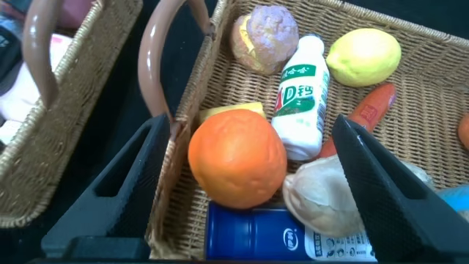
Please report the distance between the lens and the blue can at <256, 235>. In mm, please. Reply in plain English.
The blue can at <256, 235> sits 172 millimeters from the camera.
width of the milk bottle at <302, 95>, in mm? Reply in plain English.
The milk bottle at <302, 95> is approximately 48 millimeters in width.
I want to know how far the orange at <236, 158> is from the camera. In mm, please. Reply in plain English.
In this image, the depth of the orange at <236, 158> is roughly 157 millimeters.
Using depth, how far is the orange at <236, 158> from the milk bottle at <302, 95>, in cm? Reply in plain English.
As the crow flies, the orange at <236, 158> to the milk bottle at <302, 95> is 11.2 centimeters.
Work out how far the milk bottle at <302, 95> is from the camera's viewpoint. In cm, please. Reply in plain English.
The milk bottle at <302, 95> sits 23.0 centimeters from the camera.
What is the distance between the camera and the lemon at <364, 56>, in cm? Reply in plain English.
The range from the camera to the lemon at <364, 56> is 25.6 centimeters.
